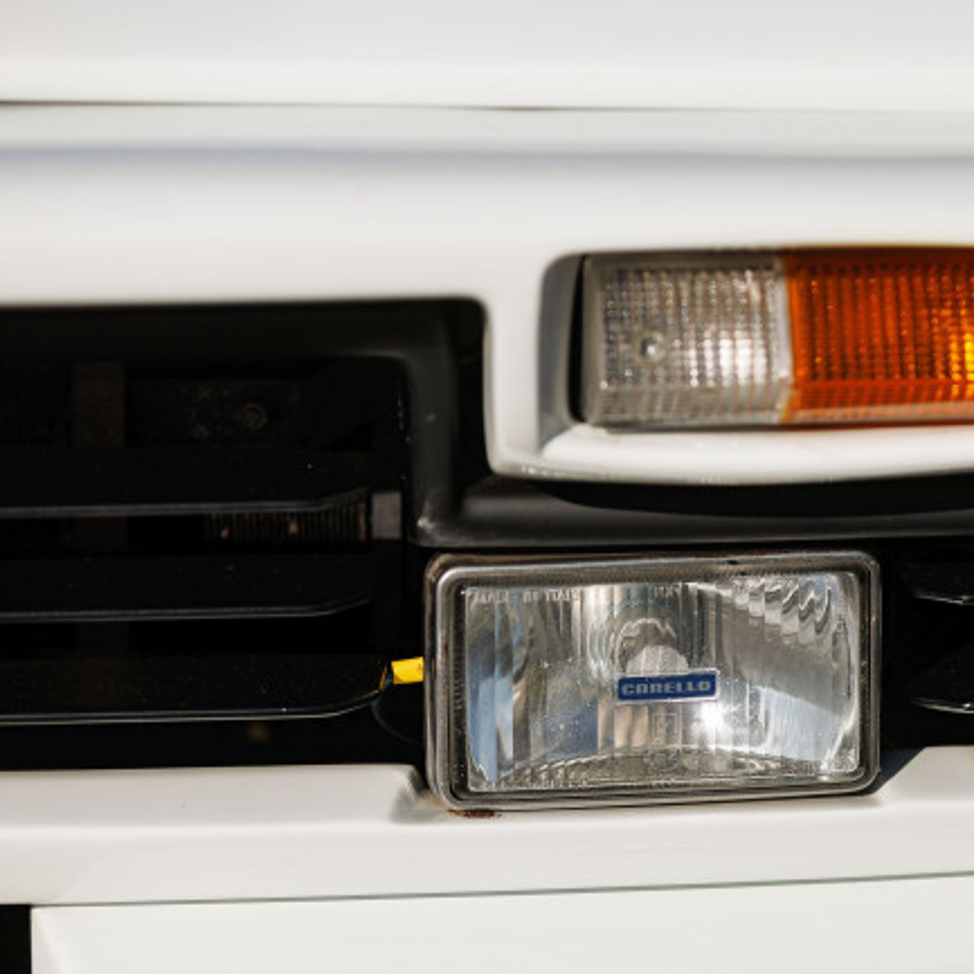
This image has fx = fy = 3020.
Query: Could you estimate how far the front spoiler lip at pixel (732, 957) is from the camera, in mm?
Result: 1169 mm.
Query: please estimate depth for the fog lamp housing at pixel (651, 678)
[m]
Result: 1.133 m.
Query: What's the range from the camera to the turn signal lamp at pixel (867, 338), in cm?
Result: 106.8 cm.
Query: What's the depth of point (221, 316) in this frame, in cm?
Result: 105.6 cm.
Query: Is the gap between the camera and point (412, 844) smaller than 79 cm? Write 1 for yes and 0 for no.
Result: 0
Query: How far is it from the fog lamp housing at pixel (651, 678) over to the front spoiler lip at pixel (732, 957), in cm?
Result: 11.9 cm.
